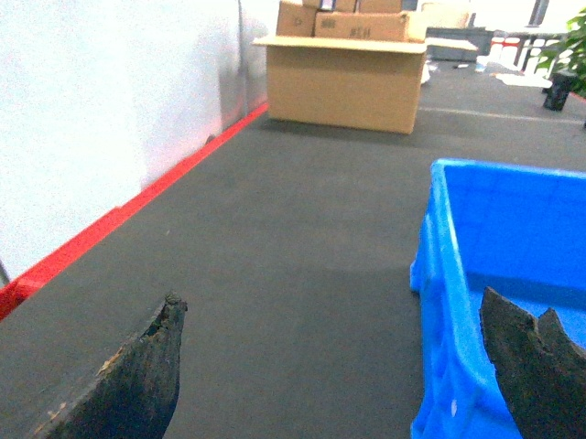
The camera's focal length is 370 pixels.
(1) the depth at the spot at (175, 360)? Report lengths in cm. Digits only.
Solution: 9.3
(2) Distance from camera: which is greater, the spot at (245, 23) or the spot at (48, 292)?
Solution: spot at (245, 23)
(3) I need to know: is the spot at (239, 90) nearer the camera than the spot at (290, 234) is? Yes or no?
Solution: No
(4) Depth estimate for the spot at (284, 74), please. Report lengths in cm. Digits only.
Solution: 107.6
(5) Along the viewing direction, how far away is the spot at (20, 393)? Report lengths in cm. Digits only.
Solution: 36.6
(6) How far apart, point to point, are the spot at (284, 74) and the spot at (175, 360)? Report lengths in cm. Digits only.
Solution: 109.5
